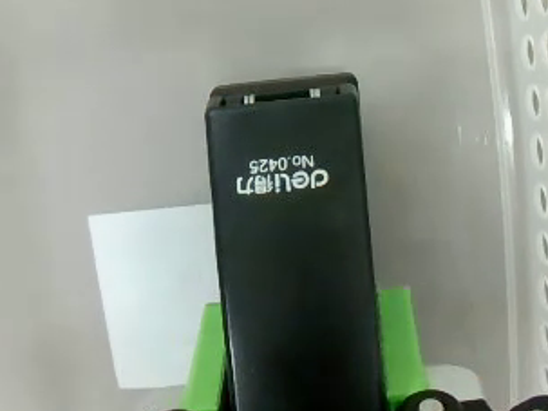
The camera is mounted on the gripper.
Estimate depth: the stapler at <293, 290>. A rough figure will do. 114 mm
Point <284, 359> or the basket floor at <44, 73>: which one is nearer the camera? point <284, 359>
So how far is point <246, 162> from the stapler at <293, 290>? A rough figure will do. 24 mm
Measured from the camera, is point <15, 191> farther than point <246, 162>? yep
what's the gap in depth from point <438, 408> to point <31, 288>
A rough figure will do. 64 mm
How far is point <132, 259> from me, looking through this camera? A rough figure will do. 169 mm
